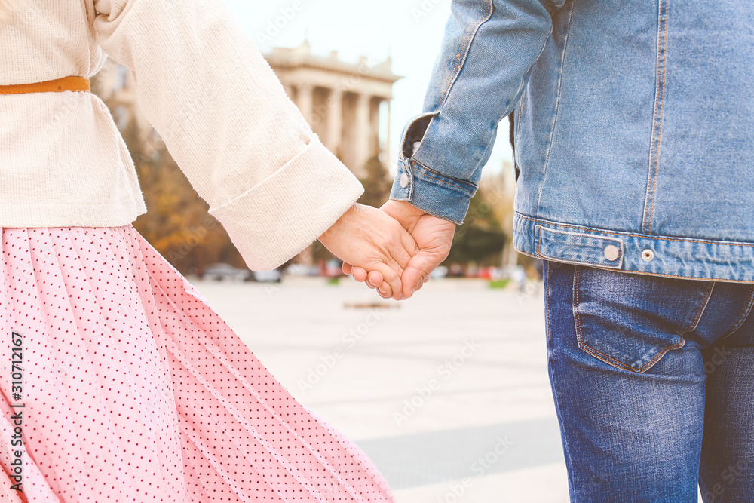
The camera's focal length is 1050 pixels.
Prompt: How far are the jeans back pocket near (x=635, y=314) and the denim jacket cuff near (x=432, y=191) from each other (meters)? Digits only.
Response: 0.32

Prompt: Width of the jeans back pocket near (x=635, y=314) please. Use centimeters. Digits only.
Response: 14

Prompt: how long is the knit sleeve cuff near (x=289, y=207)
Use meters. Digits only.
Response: 0.15

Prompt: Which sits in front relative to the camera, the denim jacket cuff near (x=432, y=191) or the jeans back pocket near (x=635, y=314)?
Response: jeans back pocket

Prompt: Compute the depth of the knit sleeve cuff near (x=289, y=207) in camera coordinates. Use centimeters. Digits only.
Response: 116

